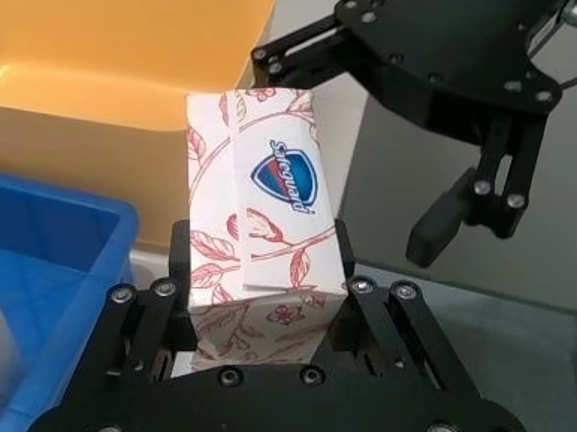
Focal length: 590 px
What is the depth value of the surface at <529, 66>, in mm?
Approximately 201 mm

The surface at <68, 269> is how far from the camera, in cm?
Approximately 36.6 cm

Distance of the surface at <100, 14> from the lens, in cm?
Approximately 43.7 cm

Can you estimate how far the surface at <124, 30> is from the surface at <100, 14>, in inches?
Approximately 0.9 in

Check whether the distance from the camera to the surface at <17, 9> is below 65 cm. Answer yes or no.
Yes

